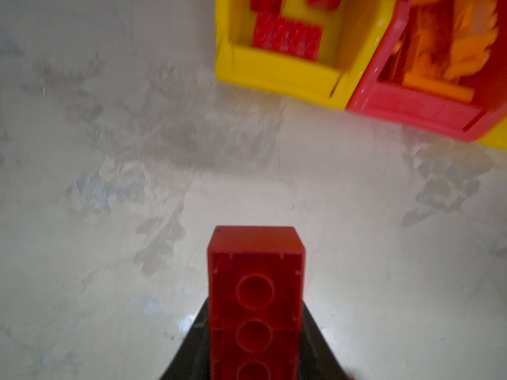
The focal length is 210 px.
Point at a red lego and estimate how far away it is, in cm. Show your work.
Pixel: (256, 257)
Endpoints: (208, 303), (302, 303)
Span in pixels = 302 - 208 = 94 px
Real span ≈ 3.0 cm
Distance from the camera = focal length × real span / span in pixels = 210 × 3.0 / 94 = 6.7 cm
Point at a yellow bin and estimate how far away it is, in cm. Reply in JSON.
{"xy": [324, 81], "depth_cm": 17.8}
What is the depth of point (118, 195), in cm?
21.3
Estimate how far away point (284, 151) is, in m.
0.218
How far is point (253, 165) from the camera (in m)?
0.217
